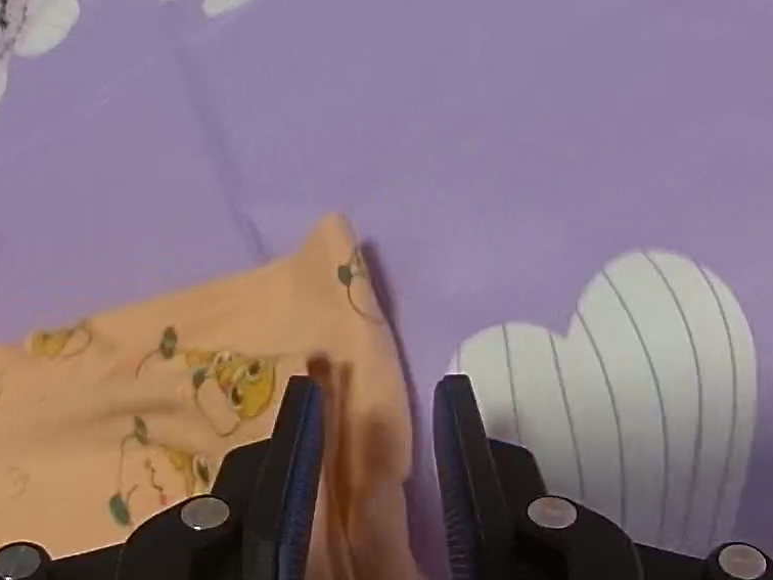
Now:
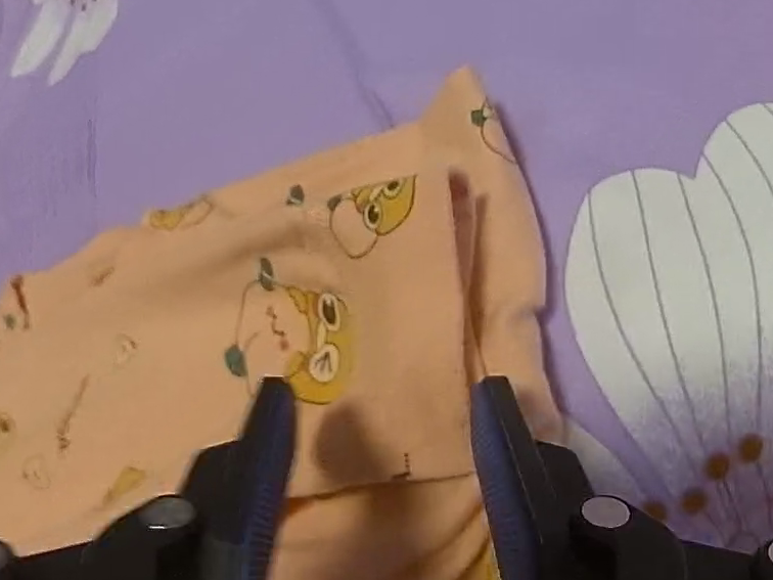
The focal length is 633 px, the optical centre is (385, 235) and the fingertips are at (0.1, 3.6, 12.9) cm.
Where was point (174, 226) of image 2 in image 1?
[55, 355]
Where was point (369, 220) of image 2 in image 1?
[233, 402]
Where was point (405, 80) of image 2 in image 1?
[279, 207]
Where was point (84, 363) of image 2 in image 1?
out of view
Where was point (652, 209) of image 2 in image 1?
[521, 369]
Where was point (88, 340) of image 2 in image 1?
out of view
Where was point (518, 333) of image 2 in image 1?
[384, 503]
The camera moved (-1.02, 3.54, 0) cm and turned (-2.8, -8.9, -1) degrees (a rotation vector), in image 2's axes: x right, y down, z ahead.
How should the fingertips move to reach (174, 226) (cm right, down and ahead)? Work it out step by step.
Match in image 1: (55, 355)
Lens distortion: too large to triangulate
Depth by eye ≈ 22.9 cm
Right of the camera ≈ -8.0 cm
Down from the camera ≈ -0.4 cm
Offset = (right, down, depth) - fingertips = (-8.0, -0.4, 22.9) - (0.1, 3.6, 12.9) = (-8.1, -4.0, 10.0) cm
If I closed now, would that point be between the fingertips? no
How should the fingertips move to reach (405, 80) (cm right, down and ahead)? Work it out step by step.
Match in image 1: (279, 207)
Lens distortion: small
Corrected for the turn = (279, 207) rotated by (2.8, 8.9, 1) degrees = (379, 175)
Shift in y = 175 - 80 = 95 px
Pixels from centre = 175 - 235 = -60 px
Depth = (focal length * move down - pixels from centre * move ahead) / shift = (633 * 3.54 - (-60) * 0) / 95 = (2240.82 - 0) / 95 = 2240.82 / 95 = 23.6 cm
Right of the camera = (x - centre x) * depth / focal length = (405 - 385) * 23.6 / 633 = 0.7 cm
Down from the camera = (y - centre y) * depth / focal length = (80 - 235) * 23.6 / 633 = -5.8 cm
Offset = (right, down, depth) - fingertips = (0.7, -5.8, 23.6) - (0.1, 3.6, 12.9) = (0.6, -9.4, 10.7) cm
If I closed now, would that point be between the fingertips? no
